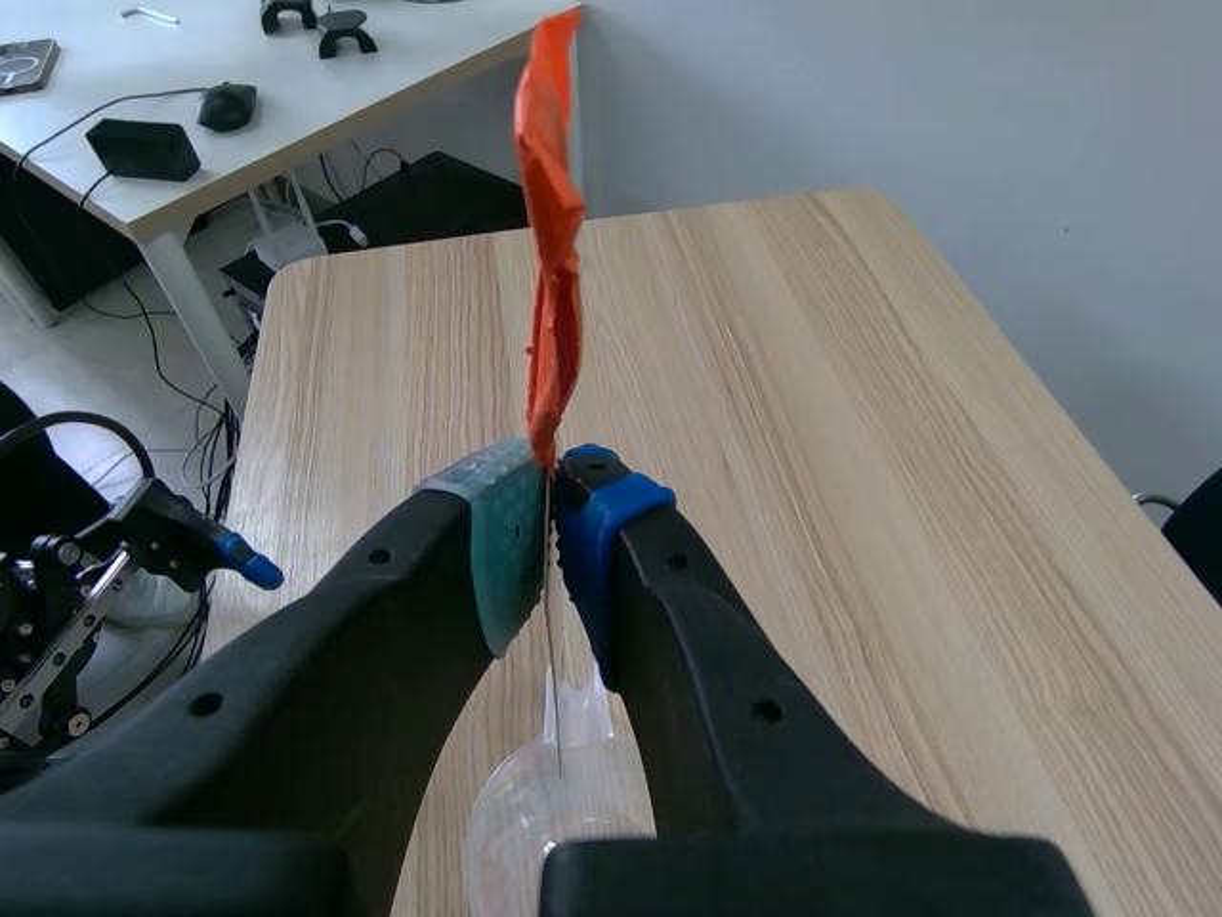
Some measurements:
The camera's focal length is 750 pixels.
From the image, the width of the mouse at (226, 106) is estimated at 6.2 centimetres.
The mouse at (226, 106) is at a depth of 89.2 centimetres.
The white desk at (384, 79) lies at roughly 99.3 centimetres from the camera.
